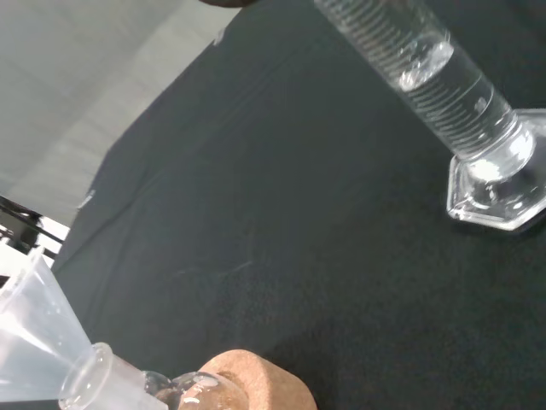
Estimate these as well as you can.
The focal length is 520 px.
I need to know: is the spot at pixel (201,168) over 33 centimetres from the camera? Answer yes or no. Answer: Yes
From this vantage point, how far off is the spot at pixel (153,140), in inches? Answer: About 30.0 inches
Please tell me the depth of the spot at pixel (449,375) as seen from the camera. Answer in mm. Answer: About 189 millimetres
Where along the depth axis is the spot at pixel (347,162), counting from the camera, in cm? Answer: About 32.5 centimetres
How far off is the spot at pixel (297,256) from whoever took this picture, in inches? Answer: About 12.1 inches
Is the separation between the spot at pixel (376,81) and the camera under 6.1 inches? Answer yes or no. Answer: No
